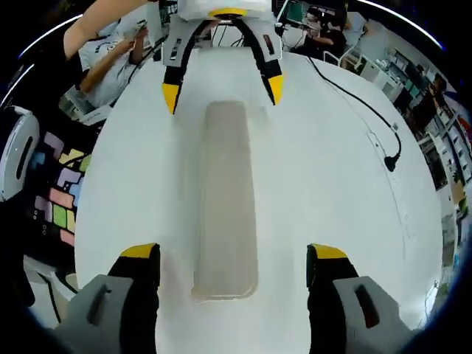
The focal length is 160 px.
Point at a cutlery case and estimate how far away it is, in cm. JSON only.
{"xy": [226, 199], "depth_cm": 16.9}
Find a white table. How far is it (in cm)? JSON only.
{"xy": [325, 170], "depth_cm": 19.8}
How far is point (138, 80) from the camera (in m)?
0.31
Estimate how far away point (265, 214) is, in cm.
16.8
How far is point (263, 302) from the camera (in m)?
0.12
